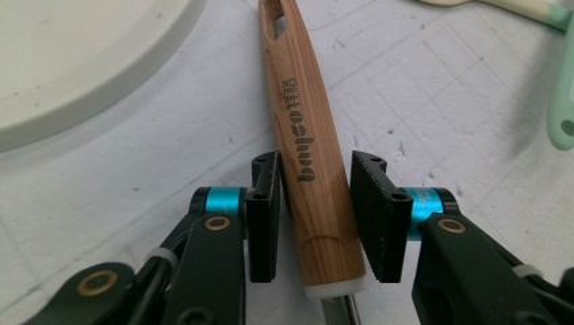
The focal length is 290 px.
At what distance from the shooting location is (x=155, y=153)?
111 mm

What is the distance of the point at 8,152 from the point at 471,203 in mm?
180

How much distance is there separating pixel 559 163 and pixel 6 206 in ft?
0.74

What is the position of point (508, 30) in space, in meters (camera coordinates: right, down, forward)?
(0.116, -0.069, 0.153)

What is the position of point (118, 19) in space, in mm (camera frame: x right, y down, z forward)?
(-65, -55, 112)

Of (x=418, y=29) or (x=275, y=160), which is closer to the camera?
(x=275, y=160)

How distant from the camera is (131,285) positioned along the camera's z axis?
54 mm

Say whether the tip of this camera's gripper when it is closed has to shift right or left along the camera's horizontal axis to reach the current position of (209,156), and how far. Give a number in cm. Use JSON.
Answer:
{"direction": "left", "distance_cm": 4.0}

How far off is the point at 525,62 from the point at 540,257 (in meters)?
0.10

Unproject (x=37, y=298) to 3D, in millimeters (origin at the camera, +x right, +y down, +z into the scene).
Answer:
(-80, 44, 94)

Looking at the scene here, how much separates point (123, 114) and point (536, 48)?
0.661 ft

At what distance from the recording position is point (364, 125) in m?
0.13

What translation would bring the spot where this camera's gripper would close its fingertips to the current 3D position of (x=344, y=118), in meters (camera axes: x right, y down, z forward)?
(0.015, -0.026, 0.012)

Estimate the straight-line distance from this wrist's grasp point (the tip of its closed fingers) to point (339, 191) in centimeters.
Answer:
2.5

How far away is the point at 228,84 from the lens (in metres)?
0.12

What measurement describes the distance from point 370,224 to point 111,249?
87mm

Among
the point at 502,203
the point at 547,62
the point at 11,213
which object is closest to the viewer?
the point at 11,213

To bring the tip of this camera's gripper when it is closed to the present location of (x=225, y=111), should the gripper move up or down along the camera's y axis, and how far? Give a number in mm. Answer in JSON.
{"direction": "up", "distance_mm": 28}

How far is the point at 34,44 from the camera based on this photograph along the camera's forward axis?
0.342 feet

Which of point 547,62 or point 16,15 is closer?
point 16,15

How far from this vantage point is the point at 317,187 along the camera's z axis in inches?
3.48

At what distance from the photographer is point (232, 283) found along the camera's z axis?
0.05 metres

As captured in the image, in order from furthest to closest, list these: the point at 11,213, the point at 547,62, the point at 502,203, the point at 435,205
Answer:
the point at 547,62 → the point at 502,203 → the point at 11,213 → the point at 435,205

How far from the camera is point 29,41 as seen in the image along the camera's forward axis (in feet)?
0.34

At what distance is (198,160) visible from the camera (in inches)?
4.43

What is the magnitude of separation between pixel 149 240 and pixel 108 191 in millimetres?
23

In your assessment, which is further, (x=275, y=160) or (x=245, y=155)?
(x=245, y=155)
